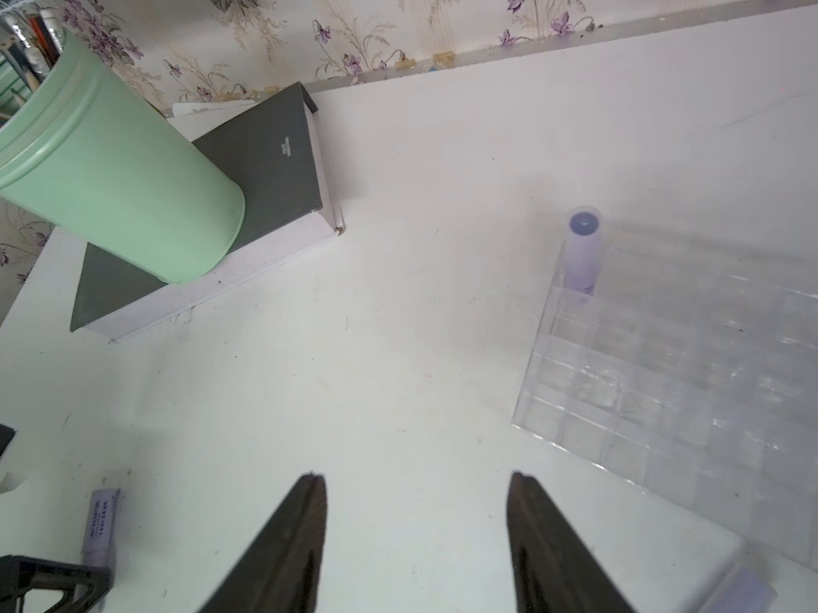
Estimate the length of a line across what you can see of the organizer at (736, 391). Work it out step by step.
Real size ≈ 13.4 cm
Edge pixels: (687, 507), (754, 281)
Apparent size = √((754 − 687)² + (507 − 281)²) = 236 px
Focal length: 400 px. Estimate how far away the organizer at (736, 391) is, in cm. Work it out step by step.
Distance = focal length × real size ÷ apparent size = 400 × 13.4 ÷ 236 = 22.7 cm
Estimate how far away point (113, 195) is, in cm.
26.8
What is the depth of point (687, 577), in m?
0.20
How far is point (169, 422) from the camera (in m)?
0.35
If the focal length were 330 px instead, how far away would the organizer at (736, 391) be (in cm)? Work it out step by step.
Distance = focal length × real size ÷ apparent size = 330 × 13.4 ÷ 236 = 18.7 cm
